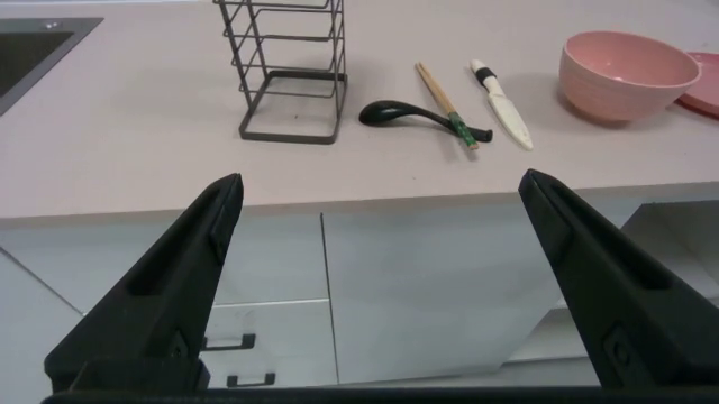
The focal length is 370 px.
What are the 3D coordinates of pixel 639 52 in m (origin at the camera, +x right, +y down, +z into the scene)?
(0.369, -0.203, 0.484)

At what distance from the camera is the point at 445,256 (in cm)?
47.8

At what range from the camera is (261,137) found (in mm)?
430

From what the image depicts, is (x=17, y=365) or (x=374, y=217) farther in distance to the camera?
(x=17, y=365)

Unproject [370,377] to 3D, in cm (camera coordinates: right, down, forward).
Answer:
(2.1, 39.8, 84.4)

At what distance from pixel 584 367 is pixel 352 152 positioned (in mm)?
969

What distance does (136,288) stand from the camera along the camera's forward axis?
3.14 inches

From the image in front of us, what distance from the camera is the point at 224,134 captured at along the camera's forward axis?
446 mm

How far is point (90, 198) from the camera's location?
0.373 metres

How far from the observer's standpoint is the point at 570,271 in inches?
3.94

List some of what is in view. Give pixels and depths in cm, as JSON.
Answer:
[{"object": "plate", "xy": [701, 100], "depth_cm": 47.3}]

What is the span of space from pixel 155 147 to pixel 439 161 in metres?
0.330

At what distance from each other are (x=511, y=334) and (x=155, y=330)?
763mm

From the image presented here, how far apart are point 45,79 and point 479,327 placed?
81.5 cm

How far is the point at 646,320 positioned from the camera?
7.2 centimetres

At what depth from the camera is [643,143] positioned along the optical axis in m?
0.440

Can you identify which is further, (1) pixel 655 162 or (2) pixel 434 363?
(2) pixel 434 363

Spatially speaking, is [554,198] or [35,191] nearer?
[554,198]
